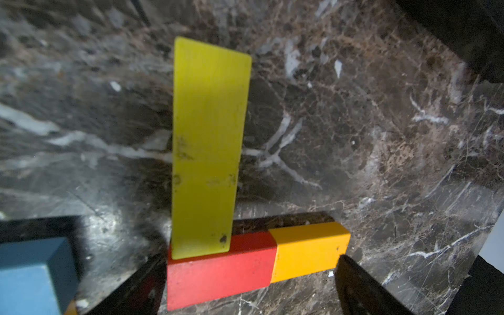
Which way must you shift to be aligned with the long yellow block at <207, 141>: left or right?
left
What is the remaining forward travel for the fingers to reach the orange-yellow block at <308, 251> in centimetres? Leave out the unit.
1.9
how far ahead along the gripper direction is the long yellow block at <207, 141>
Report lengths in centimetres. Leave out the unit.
0.9
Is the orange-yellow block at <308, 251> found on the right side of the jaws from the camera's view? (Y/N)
Y
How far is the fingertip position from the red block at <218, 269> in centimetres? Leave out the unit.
1.9
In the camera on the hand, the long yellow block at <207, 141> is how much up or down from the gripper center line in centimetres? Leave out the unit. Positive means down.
-6.0
